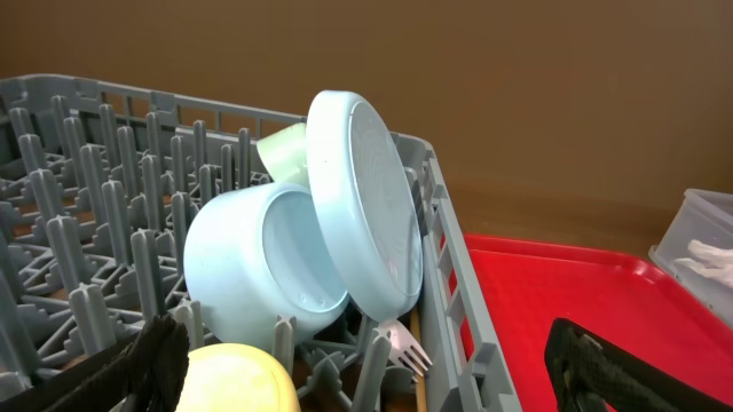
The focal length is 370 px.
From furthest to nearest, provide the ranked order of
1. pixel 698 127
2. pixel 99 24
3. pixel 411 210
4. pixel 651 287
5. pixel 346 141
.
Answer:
pixel 698 127 → pixel 99 24 → pixel 651 287 → pixel 411 210 → pixel 346 141

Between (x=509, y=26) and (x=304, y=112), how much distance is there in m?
0.324

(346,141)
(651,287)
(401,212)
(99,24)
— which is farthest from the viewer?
(99,24)

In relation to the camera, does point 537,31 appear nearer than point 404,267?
No

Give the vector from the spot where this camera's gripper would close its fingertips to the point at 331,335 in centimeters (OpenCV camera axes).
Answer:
(-2.7, 6.7, 19.6)

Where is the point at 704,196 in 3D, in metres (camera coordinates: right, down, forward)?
(0.424, -0.014, 0.460)

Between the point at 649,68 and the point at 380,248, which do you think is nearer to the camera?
the point at 380,248

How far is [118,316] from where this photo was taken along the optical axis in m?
0.266

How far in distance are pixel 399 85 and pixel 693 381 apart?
478 millimetres

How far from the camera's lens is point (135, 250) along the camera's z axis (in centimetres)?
23.6

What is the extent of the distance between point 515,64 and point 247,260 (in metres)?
0.511

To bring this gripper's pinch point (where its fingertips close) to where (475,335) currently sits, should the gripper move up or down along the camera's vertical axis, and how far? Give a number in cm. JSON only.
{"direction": "down", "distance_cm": 3.8}

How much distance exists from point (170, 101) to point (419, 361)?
0.408 m

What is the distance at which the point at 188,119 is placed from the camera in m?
0.499

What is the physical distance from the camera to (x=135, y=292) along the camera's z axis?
0.949ft

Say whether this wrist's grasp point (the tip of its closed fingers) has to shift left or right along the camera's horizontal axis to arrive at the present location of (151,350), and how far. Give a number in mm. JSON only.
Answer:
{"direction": "left", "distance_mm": 46}

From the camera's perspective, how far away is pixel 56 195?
286 mm

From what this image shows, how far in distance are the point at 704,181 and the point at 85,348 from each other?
0.885 metres

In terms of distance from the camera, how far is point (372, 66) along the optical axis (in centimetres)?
54.8

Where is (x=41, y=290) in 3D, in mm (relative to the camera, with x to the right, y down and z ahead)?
(-245, 63, 277)

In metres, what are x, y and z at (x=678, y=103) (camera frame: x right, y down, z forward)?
(0.493, -0.164, 0.581)

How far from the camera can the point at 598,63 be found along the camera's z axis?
1.806 ft

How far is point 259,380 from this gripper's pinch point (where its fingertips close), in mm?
65

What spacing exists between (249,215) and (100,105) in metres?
0.376

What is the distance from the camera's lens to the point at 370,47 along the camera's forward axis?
534mm

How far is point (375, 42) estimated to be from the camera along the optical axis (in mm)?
531

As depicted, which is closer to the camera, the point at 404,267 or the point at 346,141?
the point at 346,141
